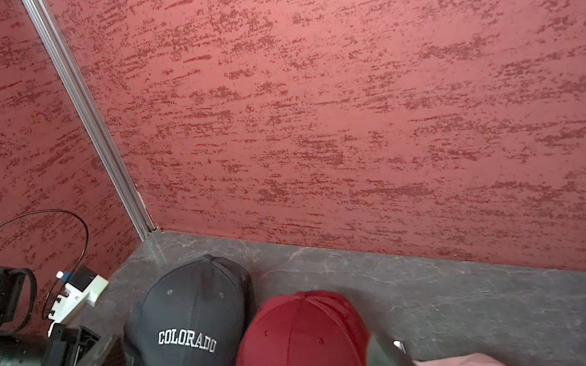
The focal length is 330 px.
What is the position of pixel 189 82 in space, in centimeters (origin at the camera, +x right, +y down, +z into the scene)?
(-19.8, -17.7, 59.2)

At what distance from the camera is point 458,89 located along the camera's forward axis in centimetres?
45.2

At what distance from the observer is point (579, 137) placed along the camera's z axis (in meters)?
0.440

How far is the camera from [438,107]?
471 millimetres

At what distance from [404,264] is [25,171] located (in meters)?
0.758

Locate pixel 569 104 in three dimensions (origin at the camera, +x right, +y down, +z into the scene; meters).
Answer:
(0.308, -0.085, 0.425)

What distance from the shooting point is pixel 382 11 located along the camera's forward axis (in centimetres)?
43.0

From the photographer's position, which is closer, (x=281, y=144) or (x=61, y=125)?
(x=281, y=144)

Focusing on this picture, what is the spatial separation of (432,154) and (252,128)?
29.2 cm

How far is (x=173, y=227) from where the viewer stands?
86.6 centimetres

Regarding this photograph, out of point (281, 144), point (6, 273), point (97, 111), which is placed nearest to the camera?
point (6, 273)

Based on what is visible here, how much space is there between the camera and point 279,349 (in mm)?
390

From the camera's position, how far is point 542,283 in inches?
20.79

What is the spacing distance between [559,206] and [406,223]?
18.9 cm

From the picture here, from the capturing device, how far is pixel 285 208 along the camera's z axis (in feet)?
2.208

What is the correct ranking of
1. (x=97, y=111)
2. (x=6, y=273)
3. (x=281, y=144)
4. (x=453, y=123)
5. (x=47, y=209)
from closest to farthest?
(x=6, y=273), (x=453, y=123), (x=281, y=144), (x=47, y=209), (x=97, y=111)

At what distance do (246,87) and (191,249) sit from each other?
395mm

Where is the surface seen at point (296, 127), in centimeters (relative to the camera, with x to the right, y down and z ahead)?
(0.2, -8.9, 56.4)

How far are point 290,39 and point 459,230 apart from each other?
1.241 feet

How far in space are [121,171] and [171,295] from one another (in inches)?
18.93

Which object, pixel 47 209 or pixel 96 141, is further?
pixel 96 141

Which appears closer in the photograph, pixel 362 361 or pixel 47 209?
pixel 362 361

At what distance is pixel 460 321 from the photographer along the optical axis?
0.501 meters
